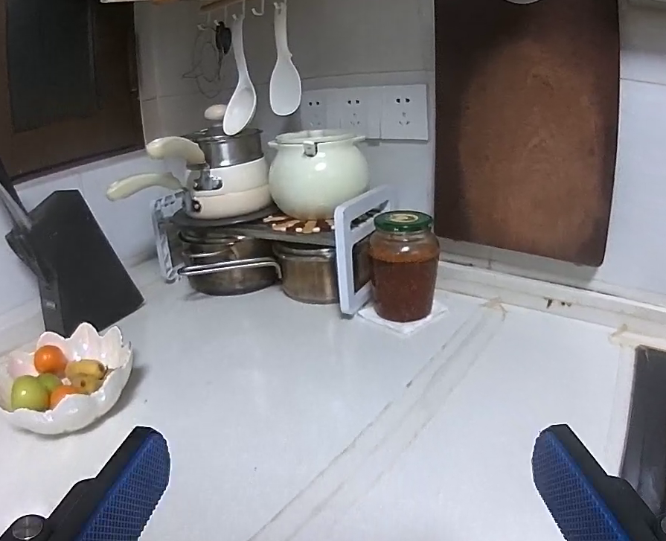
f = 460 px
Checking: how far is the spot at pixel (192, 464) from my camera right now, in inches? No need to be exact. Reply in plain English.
The spot at pixel (192, 464) lies at roughly 16 in from the camera.

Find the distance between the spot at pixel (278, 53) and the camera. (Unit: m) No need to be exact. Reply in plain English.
The z-distance from the camera to the spot at pixel (278, 53) is 0.67 m.

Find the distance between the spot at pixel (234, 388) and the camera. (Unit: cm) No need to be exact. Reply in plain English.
From where the picture was taken, the spot at pixel (234, 388) is about 53 cm away.

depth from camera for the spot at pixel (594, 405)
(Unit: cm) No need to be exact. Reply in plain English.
The range from the camera to the spot at pixel (594, 405) is 44 cm.

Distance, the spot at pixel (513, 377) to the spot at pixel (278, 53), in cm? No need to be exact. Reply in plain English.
The straight-line distance between the spot at pixel (513, 377) and the spot at pixel (278, 53) is 58 cm.

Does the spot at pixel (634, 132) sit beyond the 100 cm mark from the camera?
no

